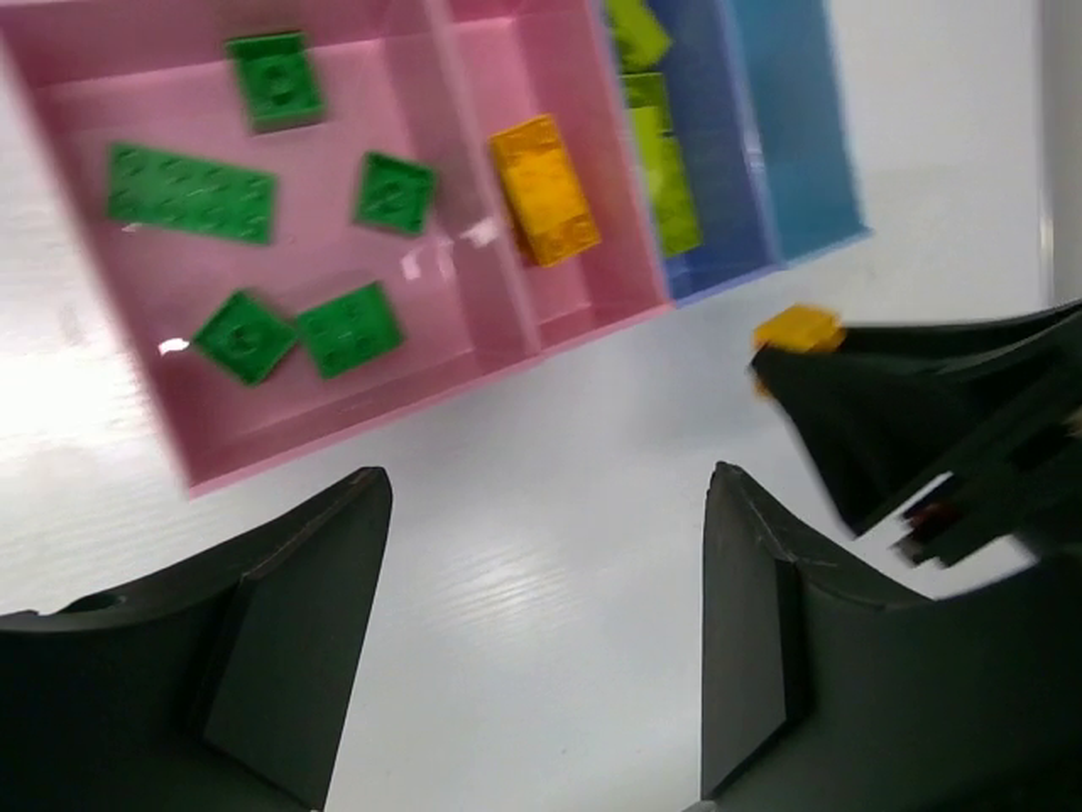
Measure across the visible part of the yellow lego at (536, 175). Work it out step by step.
Real size ≈ 6.2 cm
Edge pixels: (517, 127), (569, 256)
Size in the image = √((569 − 517)² + (256 − 127)²) = 139 px
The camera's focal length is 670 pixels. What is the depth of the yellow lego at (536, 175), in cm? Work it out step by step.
Depth = focal length × real size / size in the image = 670 × 6.2 / 139 = 29.9 cm
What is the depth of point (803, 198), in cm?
40.7
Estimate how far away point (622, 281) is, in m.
0.343
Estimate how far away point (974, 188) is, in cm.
53.4
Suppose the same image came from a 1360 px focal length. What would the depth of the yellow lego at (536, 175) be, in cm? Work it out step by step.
Depth = focal length × real size / size in the image = 1360 × 6.2 / 139 = 60.7 cm
